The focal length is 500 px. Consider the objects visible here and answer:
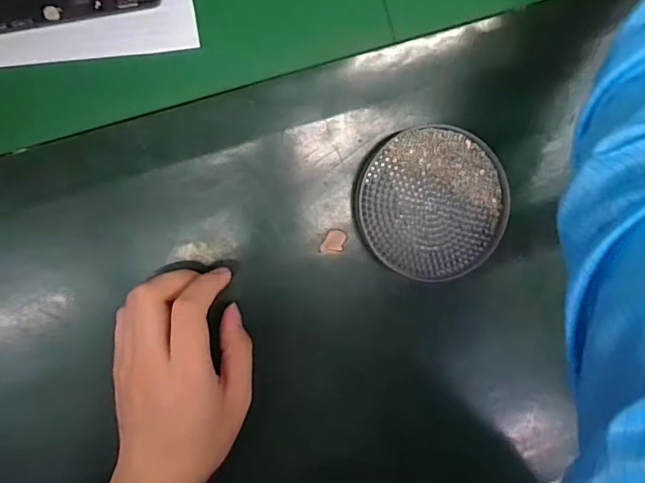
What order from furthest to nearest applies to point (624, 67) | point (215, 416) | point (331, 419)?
point (331, 419) > point (215, 416) > point (624, 67)

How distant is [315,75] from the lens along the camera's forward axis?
1.193 feet

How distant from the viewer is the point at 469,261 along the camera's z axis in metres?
0.384

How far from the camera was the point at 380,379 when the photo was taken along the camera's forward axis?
48.0 centimetres

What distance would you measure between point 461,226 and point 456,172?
41mm

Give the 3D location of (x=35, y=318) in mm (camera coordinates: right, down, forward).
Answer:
(-214, 57, 376)

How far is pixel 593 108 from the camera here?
0.273m

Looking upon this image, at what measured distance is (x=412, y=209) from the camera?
1.239 feet

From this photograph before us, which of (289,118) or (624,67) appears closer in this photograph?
(624,67)

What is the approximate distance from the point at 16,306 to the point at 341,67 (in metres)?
0.299

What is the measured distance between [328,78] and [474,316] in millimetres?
256

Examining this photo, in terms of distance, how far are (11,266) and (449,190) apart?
0.328 m

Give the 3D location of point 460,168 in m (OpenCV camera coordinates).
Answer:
(0.105, -0.056, 0.374)

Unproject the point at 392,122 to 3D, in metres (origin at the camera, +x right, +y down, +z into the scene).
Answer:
(0.054, -0.090, 0.376)

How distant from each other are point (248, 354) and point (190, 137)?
161 millimetres

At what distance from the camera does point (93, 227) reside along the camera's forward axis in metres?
0.366

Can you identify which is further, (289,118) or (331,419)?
(331,419)

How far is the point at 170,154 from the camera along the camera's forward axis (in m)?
0.361

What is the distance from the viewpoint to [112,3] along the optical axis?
0.352 metres

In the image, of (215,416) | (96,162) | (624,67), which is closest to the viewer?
(624,67)

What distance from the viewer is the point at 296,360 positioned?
45.4 centimetres

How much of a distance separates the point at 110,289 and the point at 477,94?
32.2 centimetres
